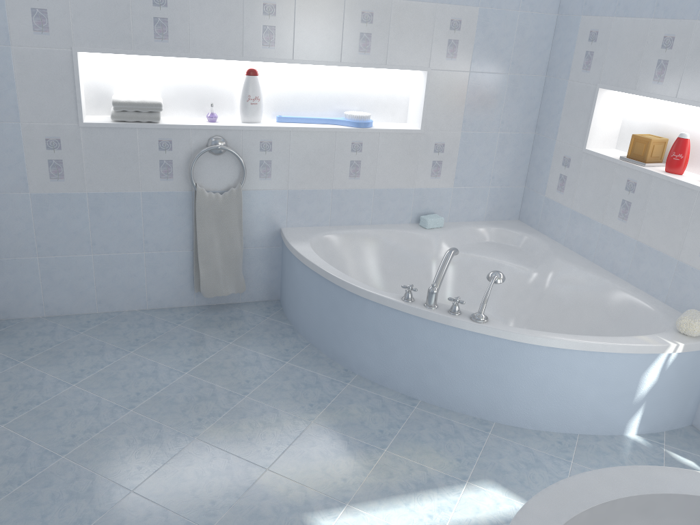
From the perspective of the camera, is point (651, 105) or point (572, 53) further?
point (572, 53)

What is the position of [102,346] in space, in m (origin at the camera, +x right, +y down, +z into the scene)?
(-1.20, 0.41, 2.94)

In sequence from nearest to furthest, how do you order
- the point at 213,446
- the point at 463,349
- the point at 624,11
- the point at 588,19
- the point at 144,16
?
1. the point at 213,446
2. the point at 463,349
3. the point at 144,16
4. the point at 624,11
5. the point at 588,19

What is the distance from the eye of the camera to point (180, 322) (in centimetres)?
322

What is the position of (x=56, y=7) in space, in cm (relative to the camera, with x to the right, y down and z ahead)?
(-129, -112, 265)

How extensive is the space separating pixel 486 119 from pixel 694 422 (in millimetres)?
1904

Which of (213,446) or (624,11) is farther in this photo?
(624,11)

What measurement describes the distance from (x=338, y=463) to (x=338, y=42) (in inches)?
80.7

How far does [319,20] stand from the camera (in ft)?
9.93

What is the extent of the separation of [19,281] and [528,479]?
2.56 meters

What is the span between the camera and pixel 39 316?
3150 millimetres

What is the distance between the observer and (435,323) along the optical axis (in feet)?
8.42

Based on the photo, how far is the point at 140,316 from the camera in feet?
10.6

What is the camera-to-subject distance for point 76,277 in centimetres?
313

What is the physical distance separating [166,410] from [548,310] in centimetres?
197

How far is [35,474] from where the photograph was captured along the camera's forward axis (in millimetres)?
2127

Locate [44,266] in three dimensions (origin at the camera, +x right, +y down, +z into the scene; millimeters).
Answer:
(-1543, 19, 3059)

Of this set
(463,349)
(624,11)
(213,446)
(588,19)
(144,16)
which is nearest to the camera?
(213,446)

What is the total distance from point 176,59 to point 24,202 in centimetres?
102

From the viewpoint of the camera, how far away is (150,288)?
3.28 m

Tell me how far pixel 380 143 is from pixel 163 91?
1.18 meters

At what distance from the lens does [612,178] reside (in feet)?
10.1

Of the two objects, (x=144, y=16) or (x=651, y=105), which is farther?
(x=651, y=105)
